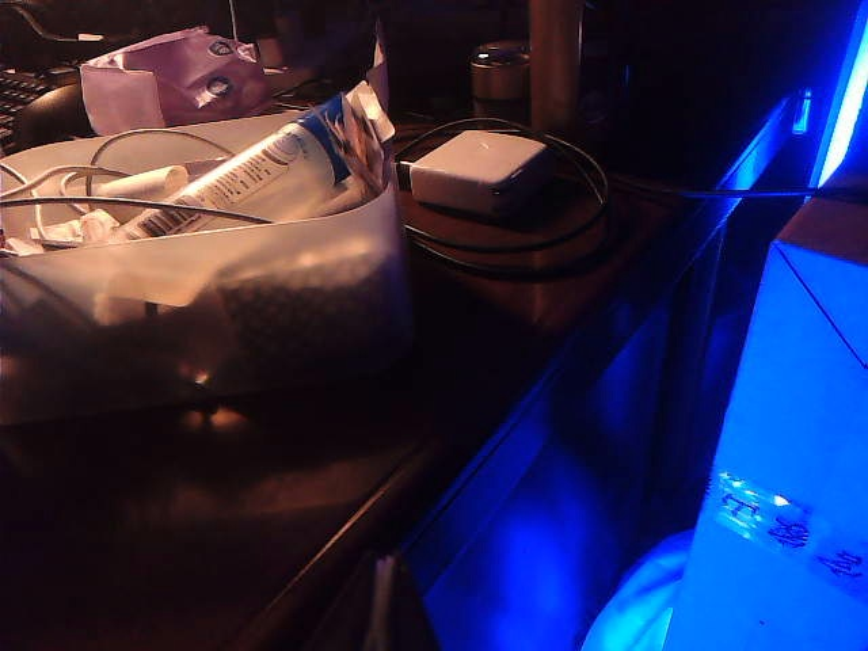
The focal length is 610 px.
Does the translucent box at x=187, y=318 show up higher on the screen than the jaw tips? yes
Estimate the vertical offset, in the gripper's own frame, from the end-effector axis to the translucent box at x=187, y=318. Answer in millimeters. down 56
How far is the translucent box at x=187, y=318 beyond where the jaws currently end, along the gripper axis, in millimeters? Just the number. 164
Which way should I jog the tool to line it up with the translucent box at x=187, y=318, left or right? left
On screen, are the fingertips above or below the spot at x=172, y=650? above
